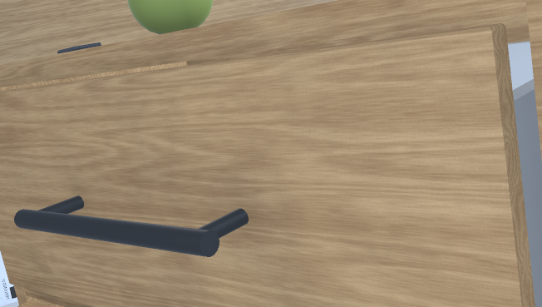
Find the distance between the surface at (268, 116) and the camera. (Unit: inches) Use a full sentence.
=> The estimated depth of the surface at (268, 116) from the camera is 10.1 in.
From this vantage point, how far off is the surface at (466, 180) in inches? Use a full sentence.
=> The depth at the surface at (466, 180) is 8.1 in.
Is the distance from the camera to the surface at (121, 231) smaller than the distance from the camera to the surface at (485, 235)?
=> No.
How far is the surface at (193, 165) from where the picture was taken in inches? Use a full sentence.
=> From where the picture was taken, the surface at (193, 165) is about 11.7 in away.
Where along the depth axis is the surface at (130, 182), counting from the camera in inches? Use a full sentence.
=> From the lens, the surface at (130, 182) is about 13.1 in away.
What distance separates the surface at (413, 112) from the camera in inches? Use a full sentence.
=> The depth at the surface at (413, 112) is 8.4 in.
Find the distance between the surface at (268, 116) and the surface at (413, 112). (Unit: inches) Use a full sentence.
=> The straight-line distance between the surface at (268, 116) and the surface at (413, 112) is 2.6 in.
